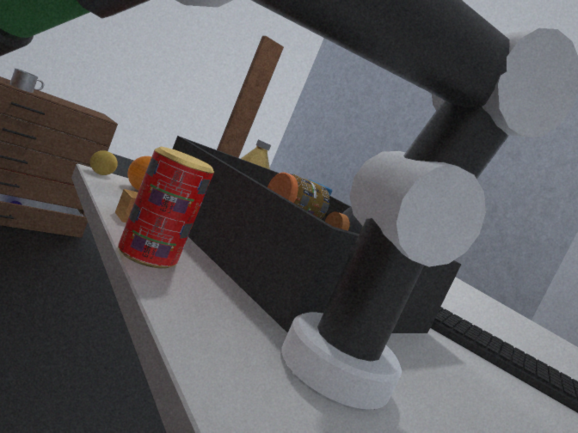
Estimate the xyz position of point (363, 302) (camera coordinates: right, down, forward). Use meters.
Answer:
(0.064, 0.074, 0.360)

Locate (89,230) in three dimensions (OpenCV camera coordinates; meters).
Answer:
(-1.098, 0.080, 2.480)

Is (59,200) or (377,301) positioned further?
(59,200)

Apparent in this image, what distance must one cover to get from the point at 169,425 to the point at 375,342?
0.17m

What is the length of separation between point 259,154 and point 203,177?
1.424 ft

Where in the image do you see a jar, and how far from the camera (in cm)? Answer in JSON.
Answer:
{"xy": [302, 192], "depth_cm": 70.6}

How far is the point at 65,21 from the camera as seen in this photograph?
0.23 metres

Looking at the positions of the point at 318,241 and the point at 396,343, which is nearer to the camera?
the point at 318,241

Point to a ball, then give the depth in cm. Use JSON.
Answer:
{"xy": [103, 162], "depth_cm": 75.7}

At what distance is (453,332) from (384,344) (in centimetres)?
34.3

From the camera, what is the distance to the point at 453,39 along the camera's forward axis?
0.899 ft

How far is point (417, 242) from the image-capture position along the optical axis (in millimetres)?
334

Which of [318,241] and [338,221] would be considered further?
[338,221]

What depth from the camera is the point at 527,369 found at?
0.61m

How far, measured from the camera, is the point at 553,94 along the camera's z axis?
1.088 ft

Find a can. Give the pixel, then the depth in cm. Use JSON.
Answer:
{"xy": [165, 208], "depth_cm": 45.8}

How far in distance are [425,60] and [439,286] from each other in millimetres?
417

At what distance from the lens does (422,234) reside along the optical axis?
33.3cm

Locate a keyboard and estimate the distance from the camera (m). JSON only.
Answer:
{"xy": [543, 376], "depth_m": 0.609}

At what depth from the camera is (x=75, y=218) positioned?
226.2 cm

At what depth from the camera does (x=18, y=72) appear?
2027 mm
